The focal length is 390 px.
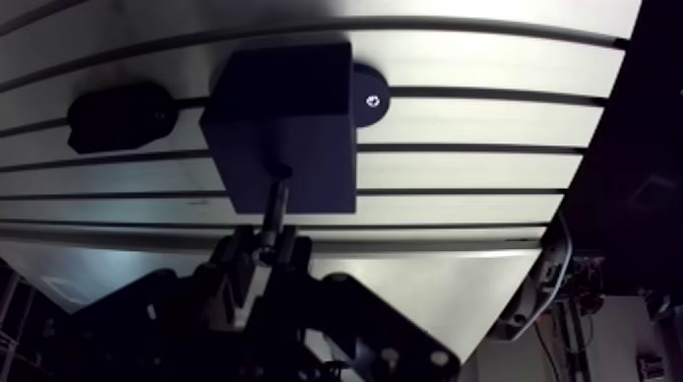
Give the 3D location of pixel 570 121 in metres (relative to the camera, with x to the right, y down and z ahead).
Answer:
(0.173, -0.059, 0.247)

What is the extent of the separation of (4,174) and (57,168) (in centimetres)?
10.6

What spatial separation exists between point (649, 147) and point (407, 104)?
6.193 ft

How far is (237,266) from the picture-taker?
14.3 cm

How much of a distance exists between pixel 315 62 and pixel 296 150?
0.176ft

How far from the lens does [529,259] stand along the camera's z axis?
0.372 meters

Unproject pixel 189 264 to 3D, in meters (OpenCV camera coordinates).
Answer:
(-0.167, 0.071, 0.414)

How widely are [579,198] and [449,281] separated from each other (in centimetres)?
173.6

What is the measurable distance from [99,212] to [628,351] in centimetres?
321.9

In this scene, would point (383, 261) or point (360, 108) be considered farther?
point (383, 261)

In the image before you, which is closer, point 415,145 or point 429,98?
point 429,98

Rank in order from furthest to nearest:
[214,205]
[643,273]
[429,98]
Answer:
[643,273] → [214,205] → [429,98]

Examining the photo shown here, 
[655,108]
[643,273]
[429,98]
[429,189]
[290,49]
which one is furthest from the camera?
[643,273]

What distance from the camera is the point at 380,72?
23.3 centimetres

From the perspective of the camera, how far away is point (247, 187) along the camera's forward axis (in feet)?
0.713

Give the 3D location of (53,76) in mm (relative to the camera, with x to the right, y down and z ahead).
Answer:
(-223, -98, 235)

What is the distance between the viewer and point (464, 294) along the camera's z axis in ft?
1.440

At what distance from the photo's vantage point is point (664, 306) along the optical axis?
2.456 metres

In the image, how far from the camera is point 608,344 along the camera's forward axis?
2163 millimetres

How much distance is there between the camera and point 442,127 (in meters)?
0.264

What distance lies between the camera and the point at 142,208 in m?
0.361

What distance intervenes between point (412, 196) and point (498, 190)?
0.077 meters

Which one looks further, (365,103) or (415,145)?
(415,145)
